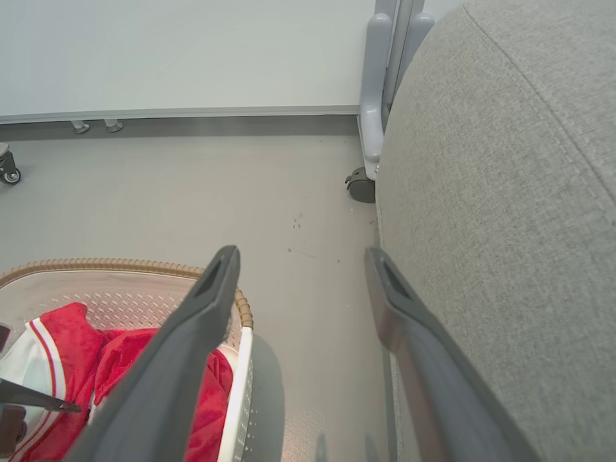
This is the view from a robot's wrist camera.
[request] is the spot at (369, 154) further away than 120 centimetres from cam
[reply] no
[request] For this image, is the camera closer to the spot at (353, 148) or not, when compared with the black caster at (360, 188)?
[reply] no
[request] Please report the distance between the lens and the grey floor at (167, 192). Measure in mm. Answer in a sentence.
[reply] The grey floor at (167, 192) sits 589 millimetres from the camera.
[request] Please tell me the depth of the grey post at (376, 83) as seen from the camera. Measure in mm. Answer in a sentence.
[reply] The grey post at (376, 83) is at a depth of 576 millimetres.
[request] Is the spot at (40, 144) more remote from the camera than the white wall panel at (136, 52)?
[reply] yes
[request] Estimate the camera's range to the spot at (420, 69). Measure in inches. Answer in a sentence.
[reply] In camera coordinates, the spot at (420, 69) has a depth of 11.3 inches.
